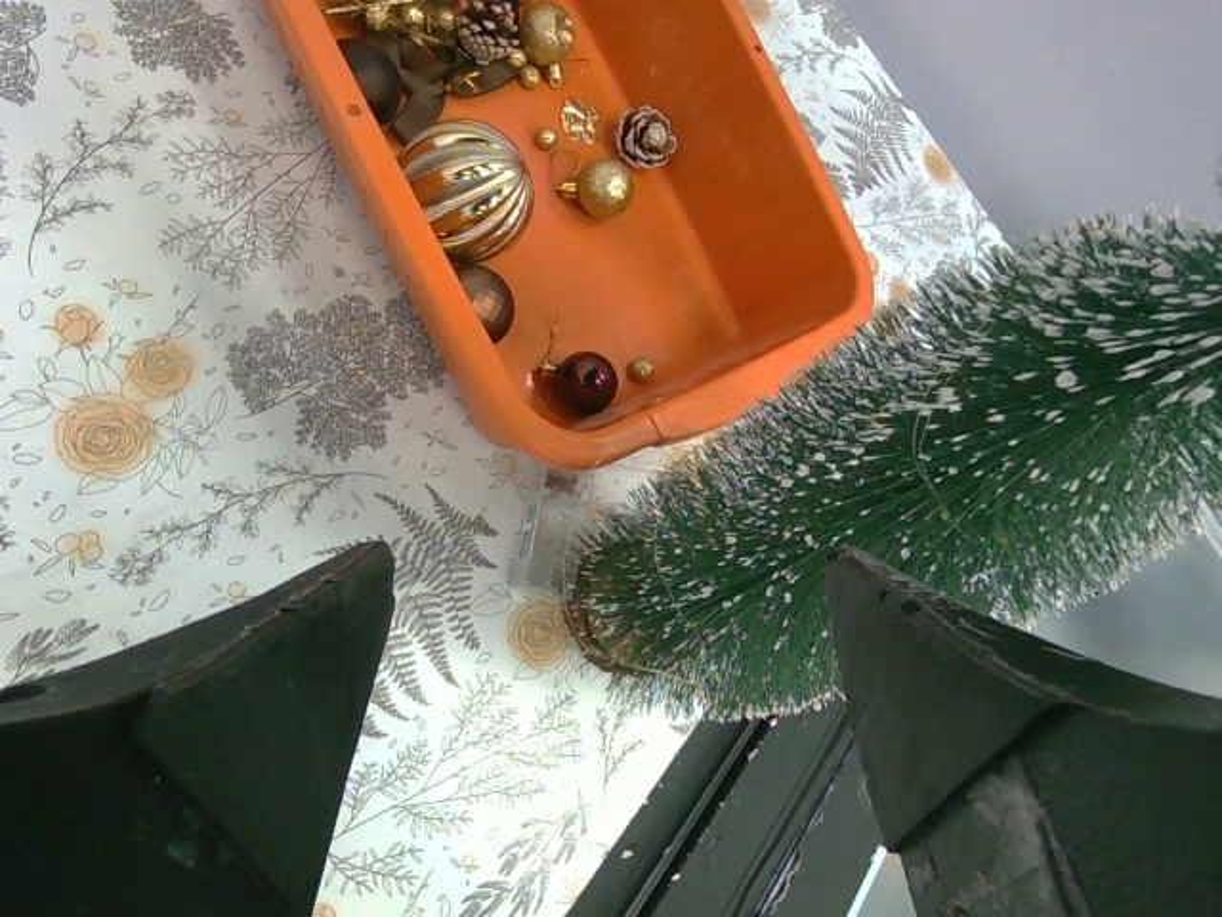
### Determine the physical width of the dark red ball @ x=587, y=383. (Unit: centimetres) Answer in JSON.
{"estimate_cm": 3.6}

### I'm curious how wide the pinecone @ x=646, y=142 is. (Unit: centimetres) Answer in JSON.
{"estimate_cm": 3.9}

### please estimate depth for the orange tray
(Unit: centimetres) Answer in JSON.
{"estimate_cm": 52.7}

